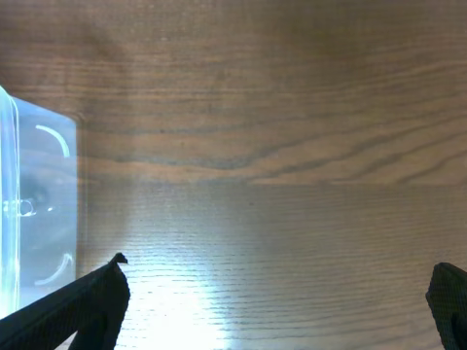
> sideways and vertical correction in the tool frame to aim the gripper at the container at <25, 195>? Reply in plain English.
Move the gripper 171 millimetres to the left and 31 millimetres down.
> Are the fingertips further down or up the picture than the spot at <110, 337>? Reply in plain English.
The fingertips are further up in the picture.
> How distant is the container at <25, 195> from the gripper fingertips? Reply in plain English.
208 millimetres in a straight line.
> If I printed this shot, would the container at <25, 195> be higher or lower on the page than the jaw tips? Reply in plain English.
The container at <25, 195> is higher in the shot.
